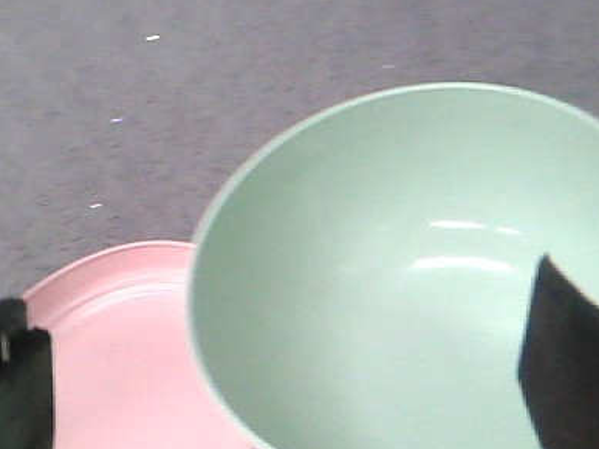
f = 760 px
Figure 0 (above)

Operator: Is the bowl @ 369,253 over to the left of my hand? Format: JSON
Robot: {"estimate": false}
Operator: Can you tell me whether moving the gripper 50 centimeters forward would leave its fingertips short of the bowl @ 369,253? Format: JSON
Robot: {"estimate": false}
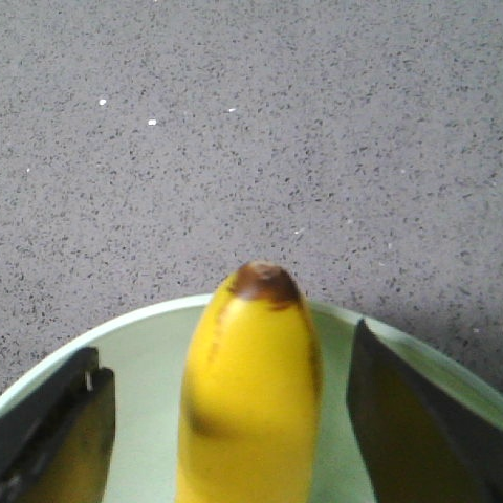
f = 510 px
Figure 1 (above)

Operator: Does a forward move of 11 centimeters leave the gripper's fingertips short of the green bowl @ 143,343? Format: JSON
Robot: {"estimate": false}
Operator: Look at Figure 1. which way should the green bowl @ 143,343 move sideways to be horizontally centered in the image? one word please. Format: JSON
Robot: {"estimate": "right"}
